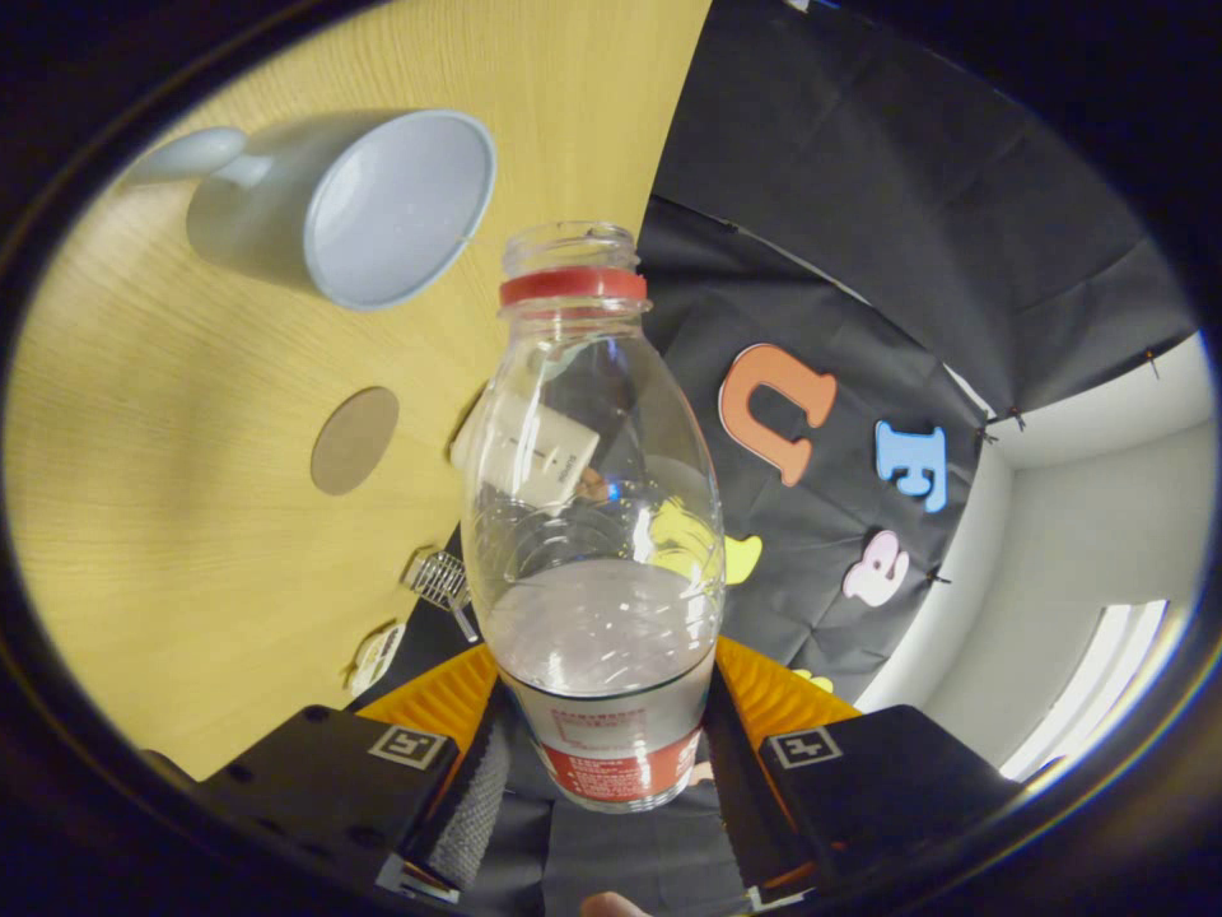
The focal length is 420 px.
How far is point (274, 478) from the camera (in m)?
0.226
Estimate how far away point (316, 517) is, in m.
0.302
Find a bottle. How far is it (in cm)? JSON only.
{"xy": [592, 536], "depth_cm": 8.4}
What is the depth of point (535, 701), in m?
0.092
